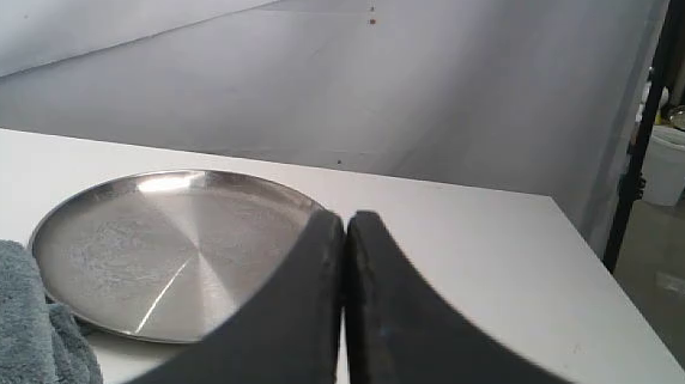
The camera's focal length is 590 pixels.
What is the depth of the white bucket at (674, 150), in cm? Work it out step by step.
Real size ≈ 39.9 cm
Edge pixels: (657, 203), (683, 131)
Size in the image = √((683 − 657)² + (203 − 131)²) = 77 px
Distance from the camera = focal length × real size ÷ size in the image = 590 × 39.9 ÷ 77 = 305.7 cm
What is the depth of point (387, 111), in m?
1.020
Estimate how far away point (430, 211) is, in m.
0.660
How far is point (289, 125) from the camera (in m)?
1.021
